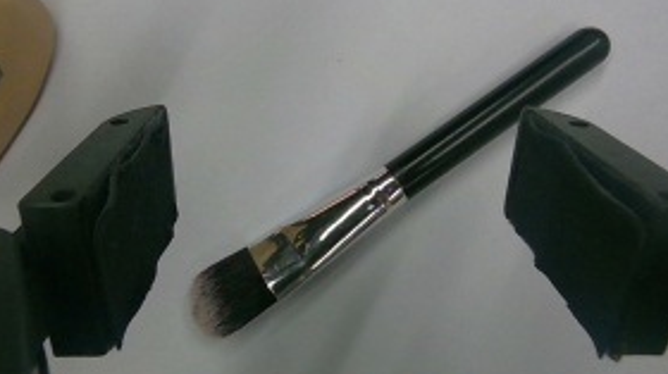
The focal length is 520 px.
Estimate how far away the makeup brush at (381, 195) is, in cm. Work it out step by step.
Real size: about 13.8 cm
Endpoints: (196, 315), (608, 51)
Apparent size = sqrt((608 - 196)^2 + (315 - 51)^2) = 489 px
Depth = focal length * real size / apparent size = 520 * 13.8 / 489 = 14.7 cm
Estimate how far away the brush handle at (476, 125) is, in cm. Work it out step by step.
Real size: about 7.2 cm
Endpoints: (399, 180), (604, 36)
Apparent size = sqrt((604 - 399)^2 + (180 - 36)^2) = 251 px
Depth = focal length * real size / apparent size = 520 * 7.2 / 251 = 14.9 cm
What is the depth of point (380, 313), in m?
0.14
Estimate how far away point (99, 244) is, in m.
0.07
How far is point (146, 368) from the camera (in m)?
0.15
